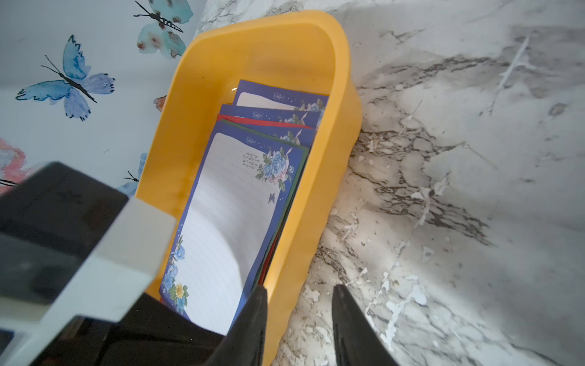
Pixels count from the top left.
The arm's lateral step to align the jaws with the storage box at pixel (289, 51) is 0.5 cm left.
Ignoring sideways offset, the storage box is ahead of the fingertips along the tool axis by 13.4 cm.
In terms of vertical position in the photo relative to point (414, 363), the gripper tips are further up.
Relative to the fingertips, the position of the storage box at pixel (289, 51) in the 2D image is higher.
